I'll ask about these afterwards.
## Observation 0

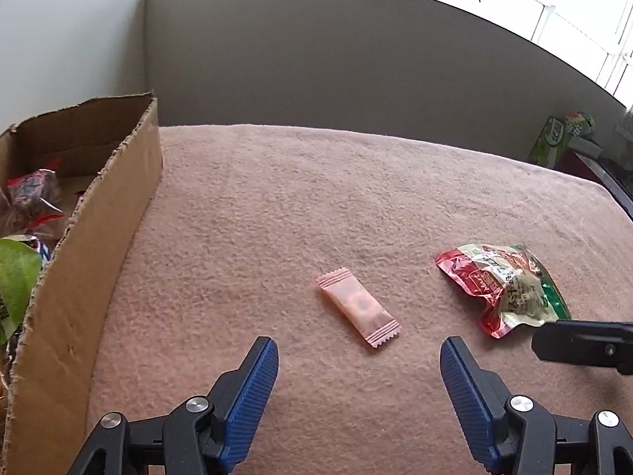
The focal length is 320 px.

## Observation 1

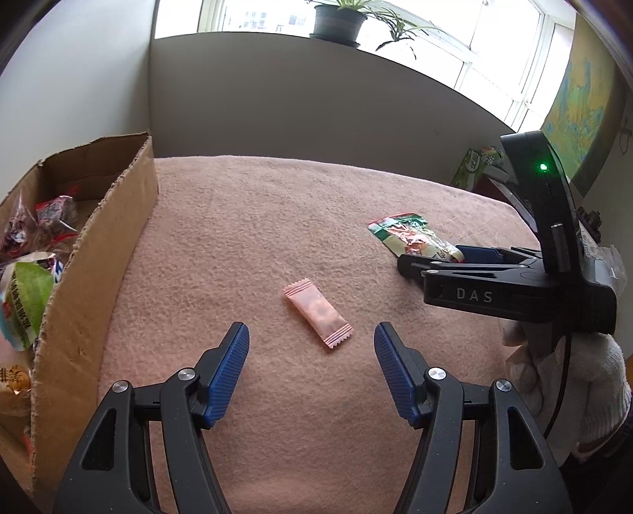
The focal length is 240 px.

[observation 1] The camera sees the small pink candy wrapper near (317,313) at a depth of 14.8 centimetres.
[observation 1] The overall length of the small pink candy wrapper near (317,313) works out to 4.9 centimetres.
